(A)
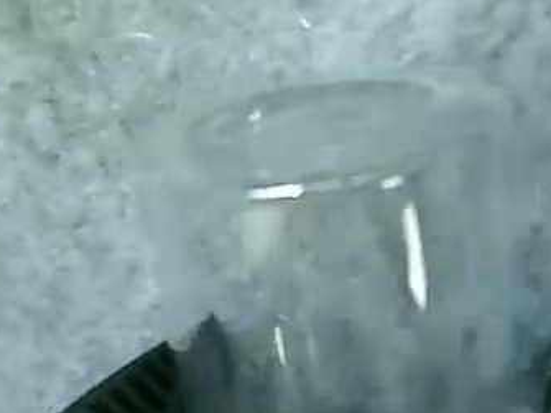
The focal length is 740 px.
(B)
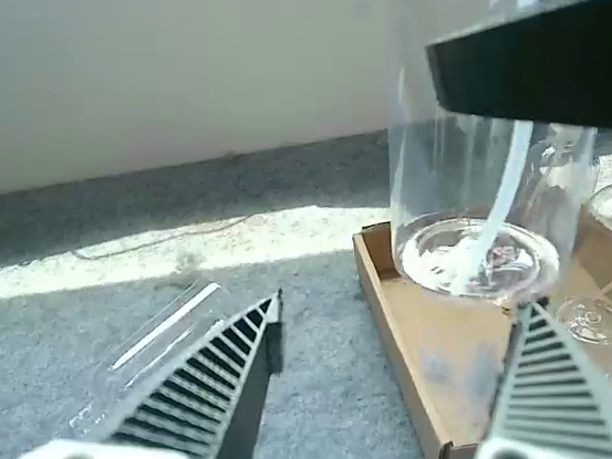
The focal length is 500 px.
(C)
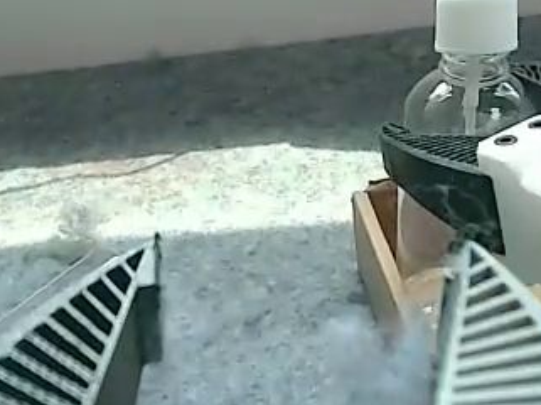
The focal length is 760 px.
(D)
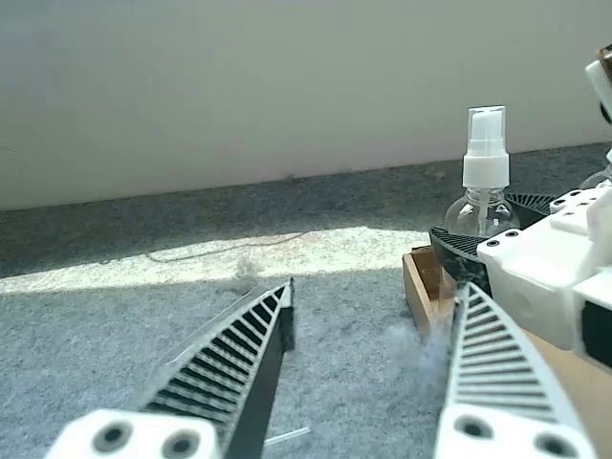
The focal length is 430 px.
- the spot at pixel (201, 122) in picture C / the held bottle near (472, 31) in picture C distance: 22 cm
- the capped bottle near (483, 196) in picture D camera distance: 23 cm
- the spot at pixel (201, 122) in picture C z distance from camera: 42 cm
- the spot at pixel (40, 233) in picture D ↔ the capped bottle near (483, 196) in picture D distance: 44 cm
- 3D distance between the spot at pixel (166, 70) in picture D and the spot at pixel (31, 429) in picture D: 32 cm
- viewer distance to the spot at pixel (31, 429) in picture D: 27 cm
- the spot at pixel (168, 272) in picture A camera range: 10 cm
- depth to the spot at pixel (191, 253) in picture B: 40 cm
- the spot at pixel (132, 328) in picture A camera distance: 11 cm
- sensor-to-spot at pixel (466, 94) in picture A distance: 9 cm
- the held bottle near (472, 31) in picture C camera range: 23 cm
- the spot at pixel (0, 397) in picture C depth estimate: 10 cm
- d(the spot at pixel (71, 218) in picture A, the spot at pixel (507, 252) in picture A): 6 cm
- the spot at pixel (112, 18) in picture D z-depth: 39 cm
